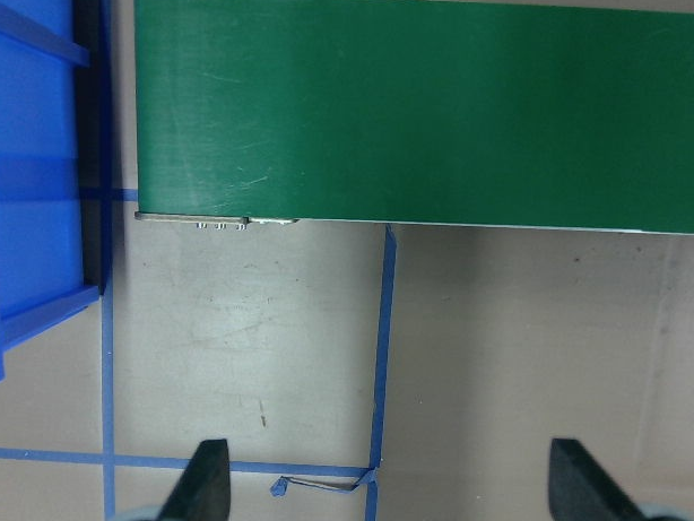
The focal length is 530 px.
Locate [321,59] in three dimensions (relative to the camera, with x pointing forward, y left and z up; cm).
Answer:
(36.7, 1.8, 14.0)

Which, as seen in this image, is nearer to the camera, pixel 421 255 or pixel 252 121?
pixel 252 121

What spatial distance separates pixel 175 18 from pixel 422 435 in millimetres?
393

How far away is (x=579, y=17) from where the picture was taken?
1.185ft

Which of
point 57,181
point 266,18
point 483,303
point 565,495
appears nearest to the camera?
point 565,495

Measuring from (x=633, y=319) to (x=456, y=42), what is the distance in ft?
0.943

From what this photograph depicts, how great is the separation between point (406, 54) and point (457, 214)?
0.117m

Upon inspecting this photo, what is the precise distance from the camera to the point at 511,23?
0.363m

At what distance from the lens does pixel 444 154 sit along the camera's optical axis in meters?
0.375

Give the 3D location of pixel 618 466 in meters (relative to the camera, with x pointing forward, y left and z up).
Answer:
(0.487, -0.254, -0.193)

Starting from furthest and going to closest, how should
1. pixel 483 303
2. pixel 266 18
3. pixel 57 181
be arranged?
pixel 483 303, pixel 57 181, pixel 266 18

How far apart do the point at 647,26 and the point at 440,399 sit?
13.16 inches

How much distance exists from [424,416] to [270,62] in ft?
1.065

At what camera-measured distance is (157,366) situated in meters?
0.471

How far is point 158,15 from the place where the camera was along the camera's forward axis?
0.362 metres

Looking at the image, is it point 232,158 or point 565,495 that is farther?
point 232,158

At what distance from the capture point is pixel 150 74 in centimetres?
36.8

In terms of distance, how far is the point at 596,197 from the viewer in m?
0.377

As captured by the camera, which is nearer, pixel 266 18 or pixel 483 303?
pixel 266 18

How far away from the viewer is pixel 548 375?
1.549ft

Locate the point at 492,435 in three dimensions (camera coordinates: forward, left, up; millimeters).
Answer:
(483, -134, -161)

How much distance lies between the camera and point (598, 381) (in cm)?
47.3

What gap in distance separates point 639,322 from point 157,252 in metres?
0.425
